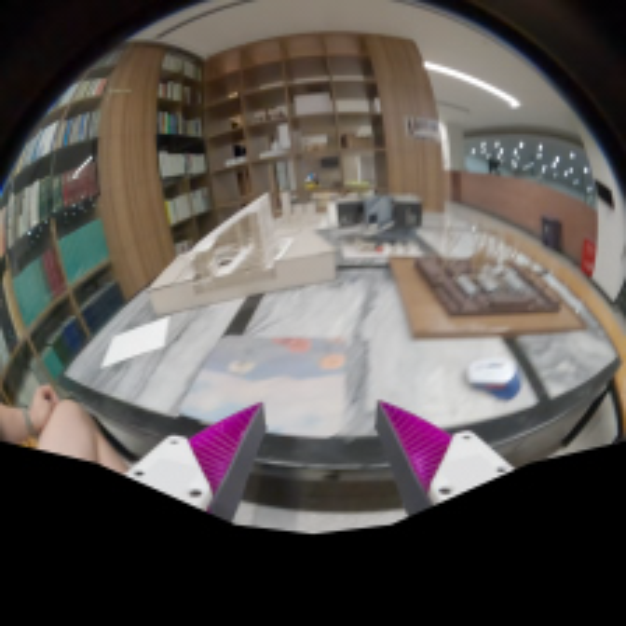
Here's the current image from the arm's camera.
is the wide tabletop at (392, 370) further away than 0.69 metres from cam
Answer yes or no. No.
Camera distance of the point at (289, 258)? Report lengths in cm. About 62.9 centimetres.
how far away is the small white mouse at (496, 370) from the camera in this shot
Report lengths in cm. About 29.3 centimetres.
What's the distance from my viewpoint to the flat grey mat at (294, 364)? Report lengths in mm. About 409 millimetres.
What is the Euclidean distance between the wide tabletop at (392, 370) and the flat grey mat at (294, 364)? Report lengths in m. About 0.163 metres.
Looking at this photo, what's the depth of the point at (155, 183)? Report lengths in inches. About 62.5 inches.
